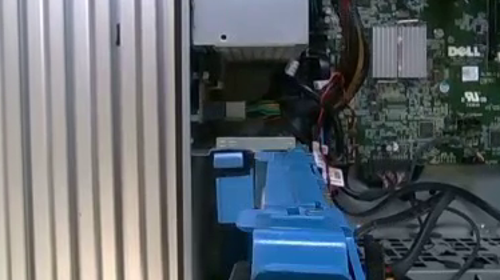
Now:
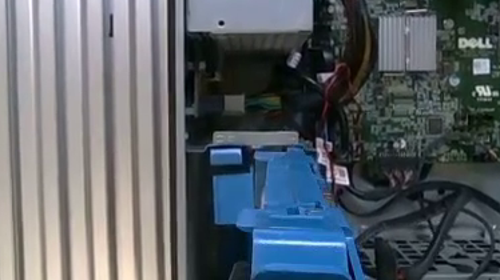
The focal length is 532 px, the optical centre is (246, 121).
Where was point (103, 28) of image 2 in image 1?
[110, 37]
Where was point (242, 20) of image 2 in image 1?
[243, 35]
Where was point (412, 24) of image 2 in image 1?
[404, 34]
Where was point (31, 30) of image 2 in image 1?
[42, 38]
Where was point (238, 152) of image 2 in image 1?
[239, 156]
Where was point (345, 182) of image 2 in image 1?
[340, 183]
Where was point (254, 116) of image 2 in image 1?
[254, 122]
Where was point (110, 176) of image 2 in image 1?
[117, 178]
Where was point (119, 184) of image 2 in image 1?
[126, 186]
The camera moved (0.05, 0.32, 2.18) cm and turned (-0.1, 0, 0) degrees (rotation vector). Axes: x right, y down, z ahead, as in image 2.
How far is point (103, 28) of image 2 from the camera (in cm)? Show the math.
Match in image 1: (110, 37)
Lens distortion: small
With the camera's turn undone = (110, 37) rotated by (0.1, 0, 0) degrees = (110, 36)
Parallax in y = 36 - 28 = 8 px, too small to triangulate
Estimated depth ≈ 43.2 cm
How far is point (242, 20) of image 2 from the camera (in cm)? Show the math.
Match in image 1: (243, 35)
Lens distortion: small
With the camera's turn undone = (243, 35) rotated by (0.1, 0, 0) degrees = (243, 34)
Parallax in y = 34 - 20 = 14 px
Pixels from centre = 34 - 121 = -87 px
Depth = (focal length · move down - pixels from centre · move ahead) / parallax = (532 · 0.32 - (-87) · 2.18) / 14 = (170.24 - (-189.66)) / 14 = 359.9 / 14 = 25.7 cm
